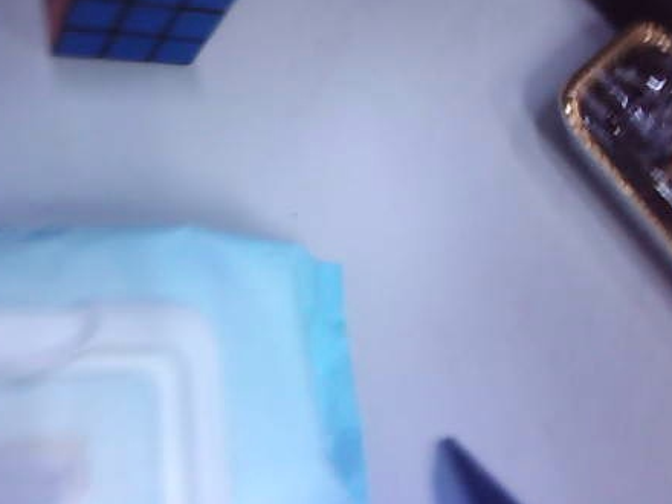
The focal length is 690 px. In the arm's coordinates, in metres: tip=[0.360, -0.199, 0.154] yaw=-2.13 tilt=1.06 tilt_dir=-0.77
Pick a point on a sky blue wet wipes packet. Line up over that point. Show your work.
Sky blue wet wipes packet: pixel (42, 411)
Going straight down, the gripper lands at: (71, 493)
Error right in the image: about -0.010 m
Error up in the image: about 0.016 m
Image right, in the arm's axes = (cos(yaw), sin(yaw)) = (cos(-2.13), sin(-2.13)) = (-0.531, -0.848)
Image up, in the arm's axes = (-sin(yaw), cos(yaw)) = (0.848, -0.531)
Move = error right * image right + error up * image up = -0.010 * (-0.531, -0.848) + 0.016 * (0.848, -0.531) = (0.019, 0.000) m
New position = tip + move = (0.360, -0.199) + (0.019, 0.000) = (0.379, -0.199) m
Length of the move = sqrt(0.019^2 + 0.000^2) = 0.019 m
Lined up to begin with (within 0.02 m)? 0.019 < 0.02, so yes
